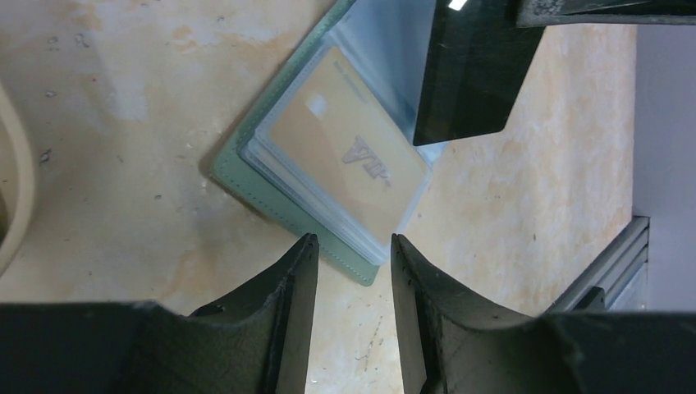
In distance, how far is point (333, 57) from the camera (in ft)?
0.512

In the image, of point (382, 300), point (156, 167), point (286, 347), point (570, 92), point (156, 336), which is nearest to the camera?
point (156, 336)

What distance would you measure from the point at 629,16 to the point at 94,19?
195 mm

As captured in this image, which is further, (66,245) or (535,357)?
(66,245)

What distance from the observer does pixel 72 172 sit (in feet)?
0.367

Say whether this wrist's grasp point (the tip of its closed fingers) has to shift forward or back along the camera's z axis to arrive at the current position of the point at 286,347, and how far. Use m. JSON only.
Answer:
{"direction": "back", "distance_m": 0.070}

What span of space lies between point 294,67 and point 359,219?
0.074 meters

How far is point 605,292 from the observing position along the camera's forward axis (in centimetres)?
44.0

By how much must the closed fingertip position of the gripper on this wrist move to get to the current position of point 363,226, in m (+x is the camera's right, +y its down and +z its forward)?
(0.005, -0.005, 0.023)

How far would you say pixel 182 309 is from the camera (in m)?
0.137

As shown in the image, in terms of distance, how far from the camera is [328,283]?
17.9cm

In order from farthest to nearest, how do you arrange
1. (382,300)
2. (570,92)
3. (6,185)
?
(570,92)
(382,300)
(6,185)

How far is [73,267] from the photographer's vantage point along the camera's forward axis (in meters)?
0.115

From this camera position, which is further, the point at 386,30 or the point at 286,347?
the point at 386,30

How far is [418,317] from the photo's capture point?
8.4cm

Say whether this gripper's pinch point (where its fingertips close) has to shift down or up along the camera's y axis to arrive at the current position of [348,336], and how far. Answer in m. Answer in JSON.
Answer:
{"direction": "down", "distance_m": 0.056}

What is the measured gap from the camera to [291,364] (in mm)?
87

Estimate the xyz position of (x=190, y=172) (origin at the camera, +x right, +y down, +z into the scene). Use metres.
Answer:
(-0.062, -0.009, 0.134)

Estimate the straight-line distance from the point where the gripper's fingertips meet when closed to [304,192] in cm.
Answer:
3.0

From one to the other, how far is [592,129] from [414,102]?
0.290m

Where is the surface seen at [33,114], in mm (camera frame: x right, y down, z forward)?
(-96, -25, 105)

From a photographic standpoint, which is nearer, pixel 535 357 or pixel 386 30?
pixel 535 357

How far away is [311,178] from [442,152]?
106 mm

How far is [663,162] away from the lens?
511mm

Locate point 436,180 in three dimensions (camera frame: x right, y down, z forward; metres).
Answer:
(0.052, -0.011, 0.224)

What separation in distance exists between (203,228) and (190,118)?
0.042m

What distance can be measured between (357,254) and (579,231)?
32.0 centimetres
